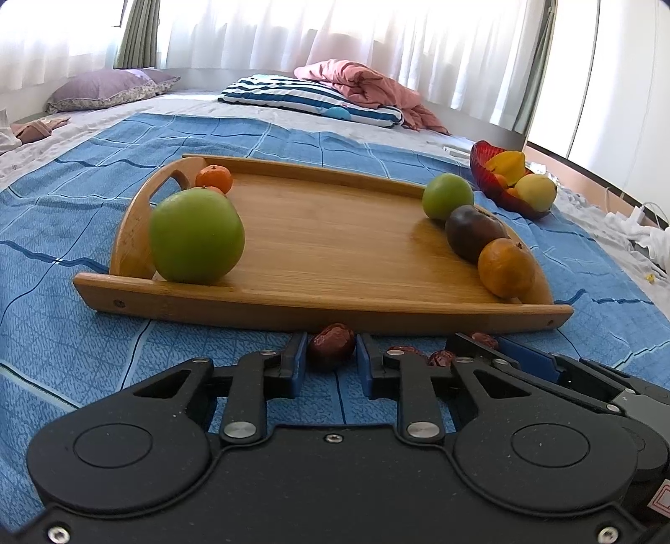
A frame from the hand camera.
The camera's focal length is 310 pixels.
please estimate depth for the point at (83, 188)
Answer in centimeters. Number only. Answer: 26.7
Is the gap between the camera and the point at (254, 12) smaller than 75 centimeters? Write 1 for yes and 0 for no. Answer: 0
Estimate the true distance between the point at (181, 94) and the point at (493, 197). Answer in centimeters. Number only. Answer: 140.7
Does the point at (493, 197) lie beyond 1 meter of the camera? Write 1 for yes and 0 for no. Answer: 0
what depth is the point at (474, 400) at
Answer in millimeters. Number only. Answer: 69
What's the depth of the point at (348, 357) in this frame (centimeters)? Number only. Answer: 15.2
